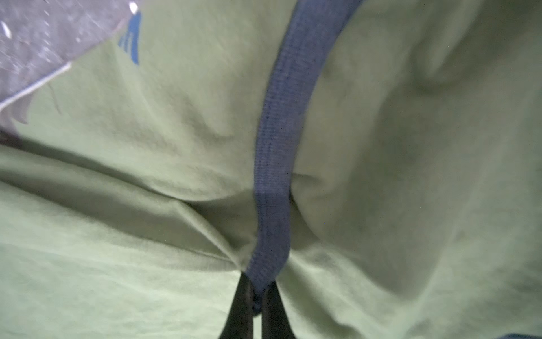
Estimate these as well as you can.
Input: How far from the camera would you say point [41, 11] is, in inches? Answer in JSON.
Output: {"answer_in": 3.9}
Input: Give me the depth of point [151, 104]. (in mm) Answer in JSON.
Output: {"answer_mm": 97}
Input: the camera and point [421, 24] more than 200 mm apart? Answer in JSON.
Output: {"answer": false}
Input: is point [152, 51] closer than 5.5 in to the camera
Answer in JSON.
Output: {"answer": true}
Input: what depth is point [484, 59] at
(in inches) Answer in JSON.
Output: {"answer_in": 2.7}
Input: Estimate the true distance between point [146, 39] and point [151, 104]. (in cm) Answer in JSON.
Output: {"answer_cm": 2.8}
